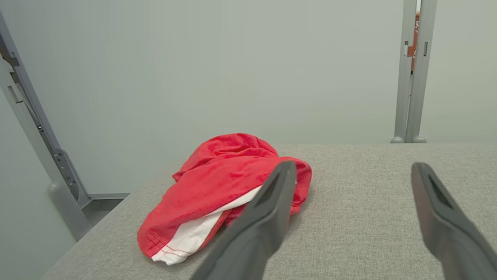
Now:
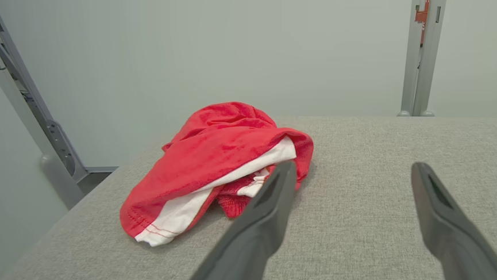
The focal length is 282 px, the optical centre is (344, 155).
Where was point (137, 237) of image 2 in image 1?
[153, 257]
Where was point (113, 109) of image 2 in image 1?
[120, 138]
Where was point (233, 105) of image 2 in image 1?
[238, 136]
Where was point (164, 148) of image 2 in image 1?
[175, 176]
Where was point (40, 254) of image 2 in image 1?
[62, 275]
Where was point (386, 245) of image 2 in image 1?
[377, 261]
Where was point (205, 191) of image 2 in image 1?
[216, 215]
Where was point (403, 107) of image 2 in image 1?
[396, 134]
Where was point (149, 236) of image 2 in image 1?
[165, 256]
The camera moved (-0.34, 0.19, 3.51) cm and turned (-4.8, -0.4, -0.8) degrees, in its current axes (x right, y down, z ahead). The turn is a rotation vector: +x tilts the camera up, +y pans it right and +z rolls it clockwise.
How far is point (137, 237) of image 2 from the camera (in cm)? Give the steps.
Same point in image 1: (153, 257)
Lens distortion: too large to triangulate
Depth: about 23.1 cm
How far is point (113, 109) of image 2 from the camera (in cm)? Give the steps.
Same point in image 1: (120, 138)
Lens distortion: too large to triangulate
Depth: about 74.4 cm
